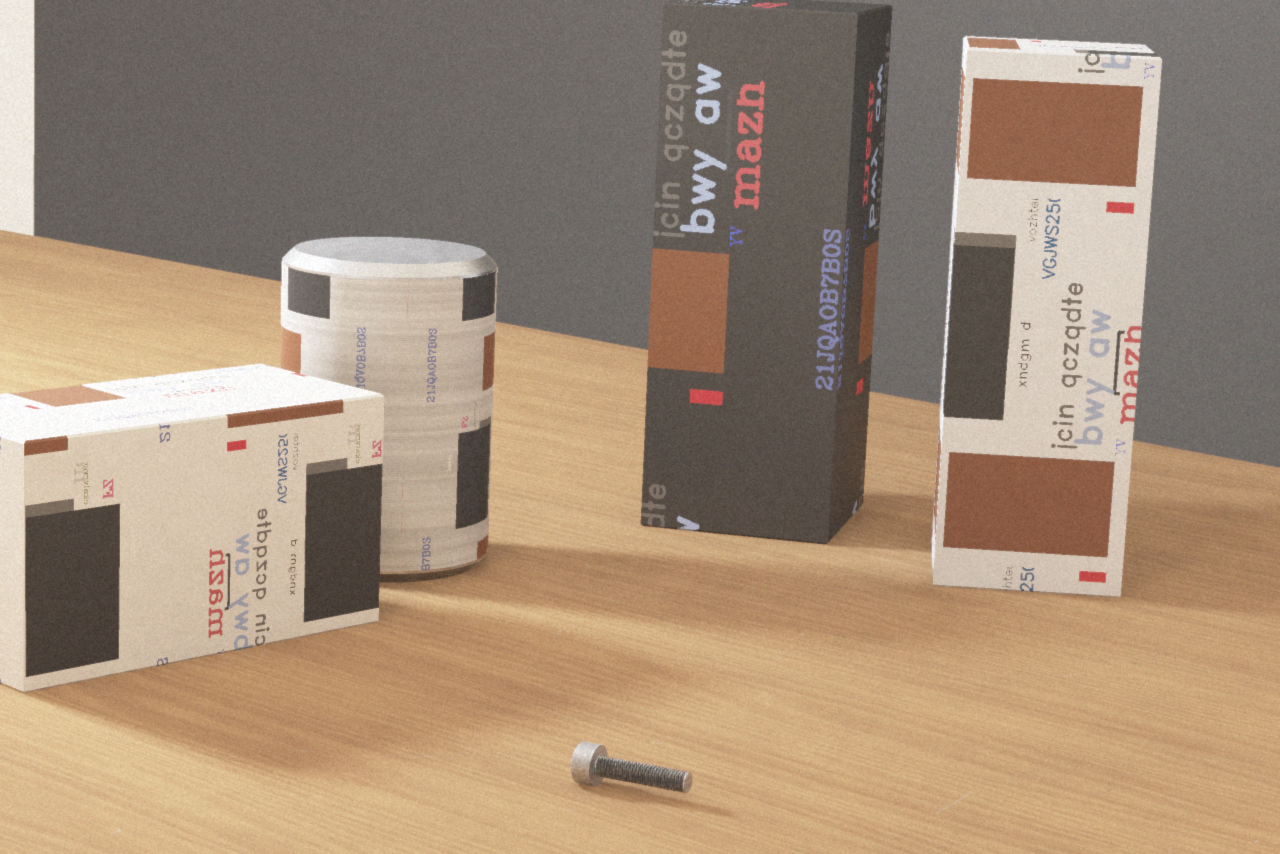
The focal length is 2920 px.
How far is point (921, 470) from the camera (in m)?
1.218
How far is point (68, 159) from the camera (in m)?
2.155
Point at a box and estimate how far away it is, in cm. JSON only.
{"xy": [183, 519], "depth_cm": 88.2}
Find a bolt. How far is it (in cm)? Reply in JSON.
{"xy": [602, 766], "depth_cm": 78.7}
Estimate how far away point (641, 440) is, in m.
1.254
